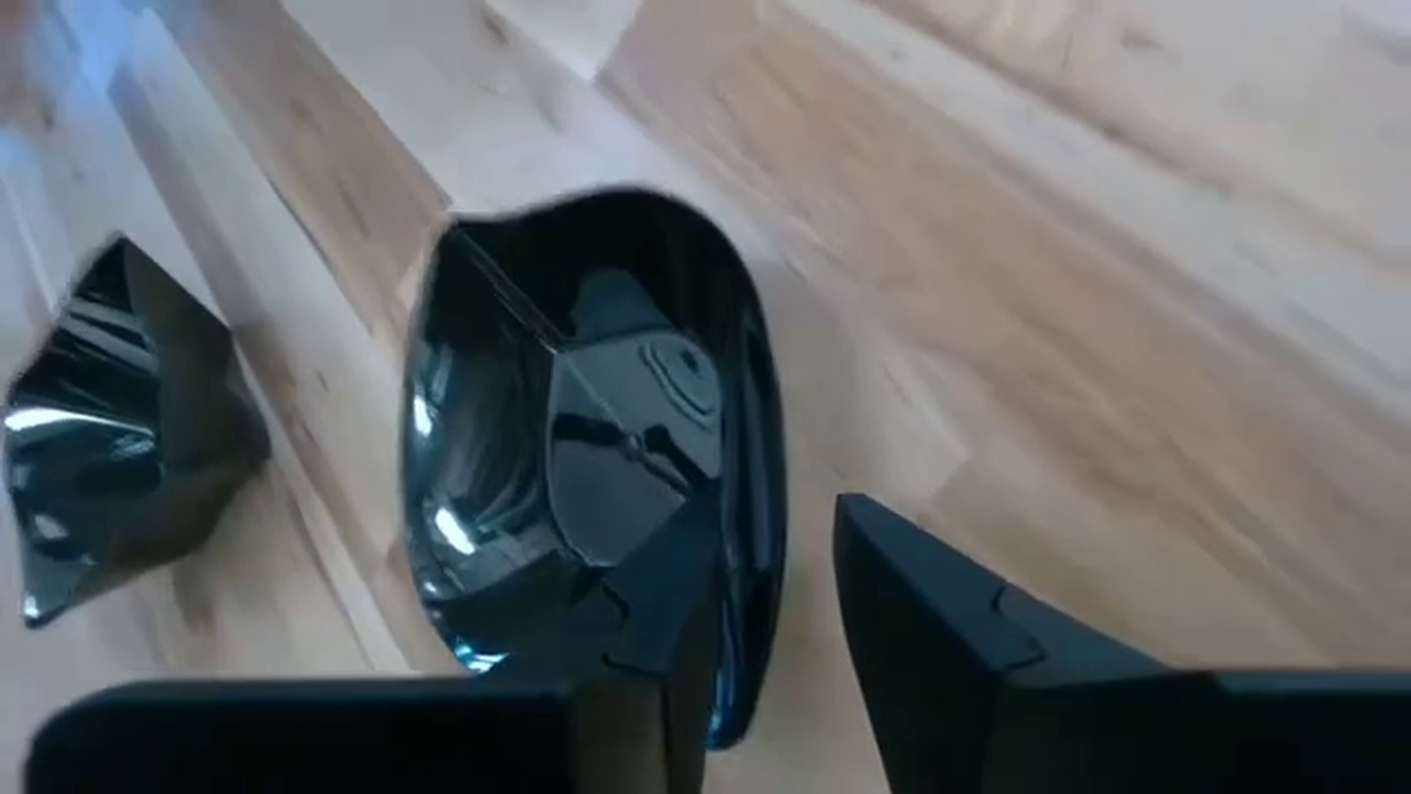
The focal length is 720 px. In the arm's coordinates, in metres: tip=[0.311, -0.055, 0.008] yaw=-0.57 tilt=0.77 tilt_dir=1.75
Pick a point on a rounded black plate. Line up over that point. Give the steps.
Rounded black plate: at (585, 475)
Where the gripper would land: (854, 520)
Error right in the picture: about -0.047 m
Error up in the picture: about 0.009 m
Picture right, in the arm's axes = (cos(yaw), sin(yaw)) = (cos(-0.57), sin(-0.57)) = (0.842, -0.540)
Picture up, in the arm's axes = (-sin(yaw), cos(yaw)) = (0.540, 0.842)
Move = error right * picture right + error up * picture up = -0.047 * (0.842, -0.540) + 0.009 * (0.540, 0.842) = (-0.035, 0.033) m
Target = tip + move = (0.311, -0.055) + (-0.035, 0.033) = (0.276, -0.022) m
Distance to move = sqrt((-0.035)^2 + 0.033^2) = 0.048 m
Lined up before the move (within 0.02 m)? 0.048 >= 0.02, so no
